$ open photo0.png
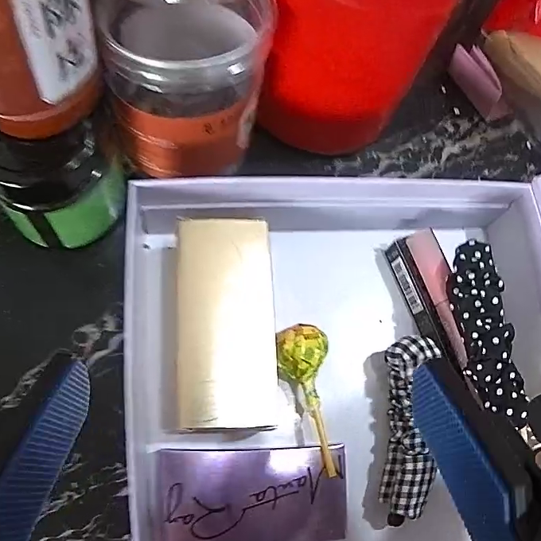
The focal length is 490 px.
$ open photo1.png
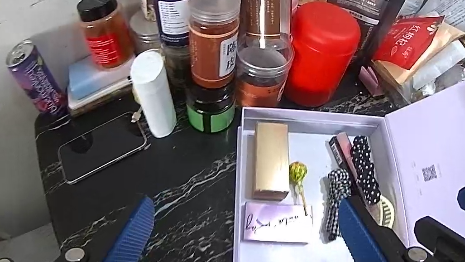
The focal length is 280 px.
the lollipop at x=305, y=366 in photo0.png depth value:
9 inches.
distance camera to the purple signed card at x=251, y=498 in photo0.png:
8 inches.
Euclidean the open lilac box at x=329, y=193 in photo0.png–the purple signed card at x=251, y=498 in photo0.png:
6 inches.
